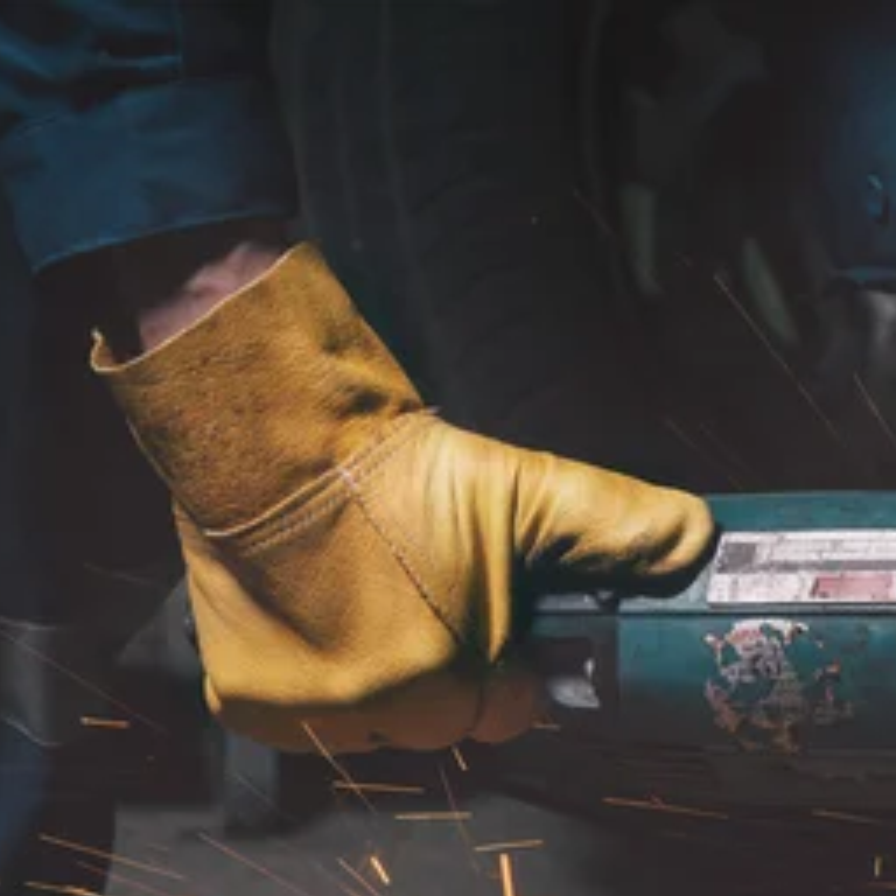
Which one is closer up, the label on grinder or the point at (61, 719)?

The label on grinder sits closer.

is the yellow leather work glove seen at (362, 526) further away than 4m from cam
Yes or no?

No.

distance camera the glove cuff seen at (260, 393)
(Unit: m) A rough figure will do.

Depth: 1.6m.

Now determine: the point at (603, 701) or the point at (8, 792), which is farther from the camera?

The farther one is the point at (8, 792).

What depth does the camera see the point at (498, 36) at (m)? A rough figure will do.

About 1.9m.

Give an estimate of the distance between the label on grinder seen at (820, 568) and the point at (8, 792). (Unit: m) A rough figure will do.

Around 0.6m.

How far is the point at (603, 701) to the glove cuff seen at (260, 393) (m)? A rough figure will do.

It's about 0.2m.

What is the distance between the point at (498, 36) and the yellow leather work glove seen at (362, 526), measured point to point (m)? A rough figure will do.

About 0.4m apart.

